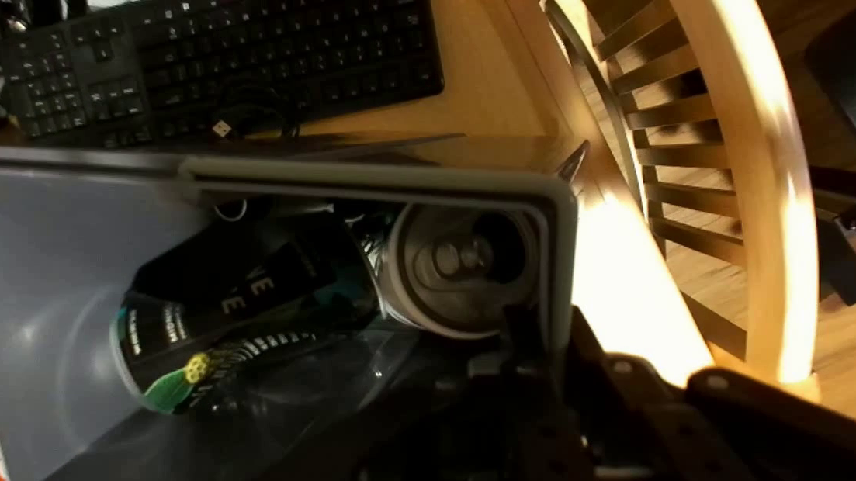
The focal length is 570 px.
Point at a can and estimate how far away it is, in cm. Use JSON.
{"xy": [457, 264], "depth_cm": 19.9}
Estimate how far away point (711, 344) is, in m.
0.575
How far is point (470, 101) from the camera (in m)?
0.545
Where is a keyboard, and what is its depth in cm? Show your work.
Location: (119, 74)
Opposite edges: (5, 88), (436, 39)
Apparent span = √((436 − 5)² + (88 − 39)²) = 434 px
True span ≈ 44.7 cm
Distance = focal length × true span ÷ apparent span = 570 × 44.7 ÷ 434 = 58.7 cm
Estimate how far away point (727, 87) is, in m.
0.443
